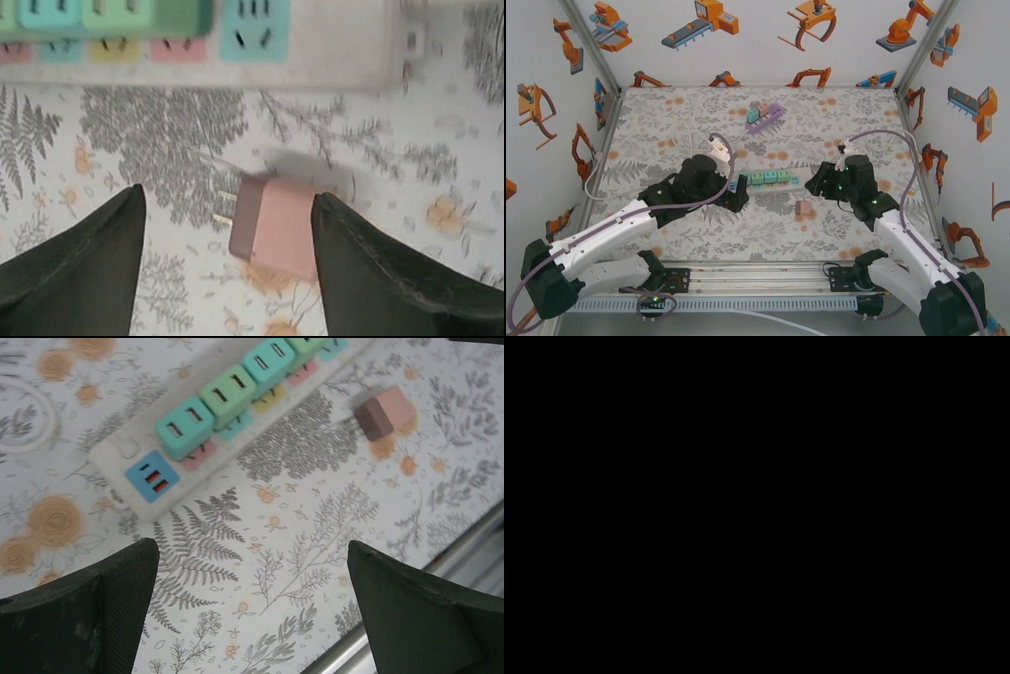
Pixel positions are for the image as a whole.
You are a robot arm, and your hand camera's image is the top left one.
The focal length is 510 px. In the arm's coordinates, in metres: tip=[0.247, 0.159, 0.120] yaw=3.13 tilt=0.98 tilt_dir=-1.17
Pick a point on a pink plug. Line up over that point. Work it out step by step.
Pink plug: at (280, 226)
Where the gripper would land: (343, 175)
Error right in the image ≈ -0.020 m
Error up in the image ≈ -0.021 m
Image right, in the arm's axes = (cos(yaw), sin(yaw)) = (cos(3.13), sin(3.13)) = (-1.000, 0.012)
Image up, in the arm's axes = (-sin(yaw), cos(yaw)) = (-0.012, -1.000)
Move = error right × image right + error up × image up = -0.020 × (-1.000, 0.012) + (-0.021) × (-0.012, -1.000) = (0.020, 0.021) m
Target = tip + move = (0.247, 0.159) + (0.020, 0.021) = (0.267, 0.180) m
Length of the move = √(0.020² + 0.021²) = 0.029 m
Lined up already (within 0.02 m)? 0.029 ≥ 0.02, so no
